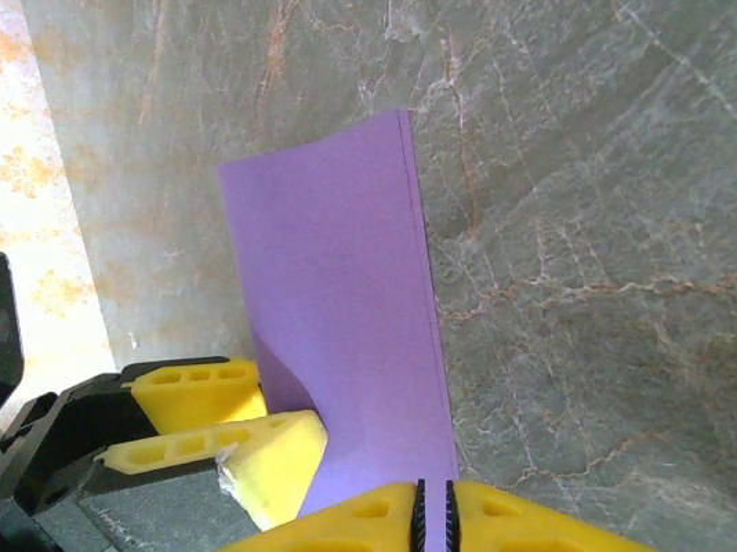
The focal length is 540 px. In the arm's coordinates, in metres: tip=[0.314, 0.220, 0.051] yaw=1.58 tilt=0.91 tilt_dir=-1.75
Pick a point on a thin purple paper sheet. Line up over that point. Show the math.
Thin purple paper sheet: pixel (323, 213)
Where the gripper would land: (563, 440)
Gap right in the picture ≈ -0.092 m
Gap up in the picture ≈ 0.038 m
Picture right, in the arm's axes = (cos(yaw), sin(yaw)) = (cos(1.58), sin(1.58)) = (-0.009, 1.000)
Picture up, in the arm's axes = (-sin(yaw), cos(yaw)) = (-1.000, -0.009)
Move = gap right × picture right + gap up × picture up = -0.092 × (-0.009, 1.000) + 0.038 × (-1.000, -0.009) = (-0.037, -0.092) m
Goal = tip + move = (0.314, 0.220) + (-0.037, -0.092) = (0.277, 0.128) m
Length of the move = √((-0.037)² + (-0.092)²) = 0.099 m
Lined up already (within 0.02 m)? 0.099 ≥ 0.02, so no
